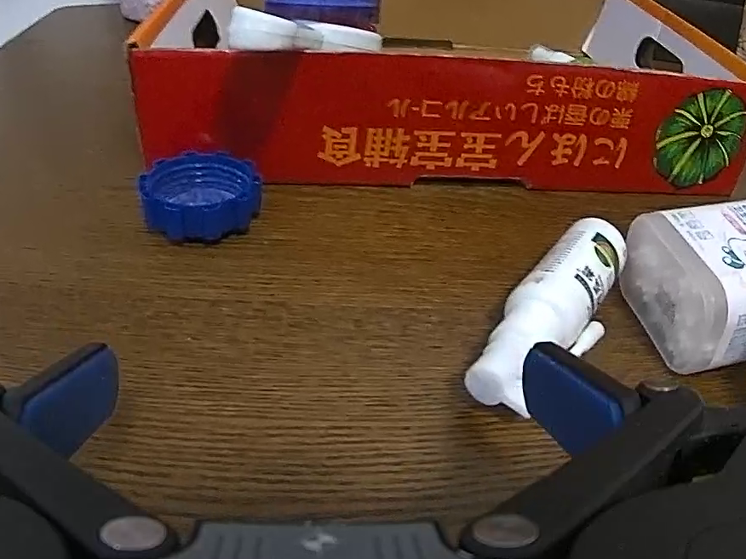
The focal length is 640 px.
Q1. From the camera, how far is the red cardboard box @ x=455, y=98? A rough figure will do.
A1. 28 centimeters

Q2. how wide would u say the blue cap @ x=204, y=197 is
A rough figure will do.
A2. 5 centimeters

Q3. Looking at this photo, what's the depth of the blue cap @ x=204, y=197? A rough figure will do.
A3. 27 centimeters

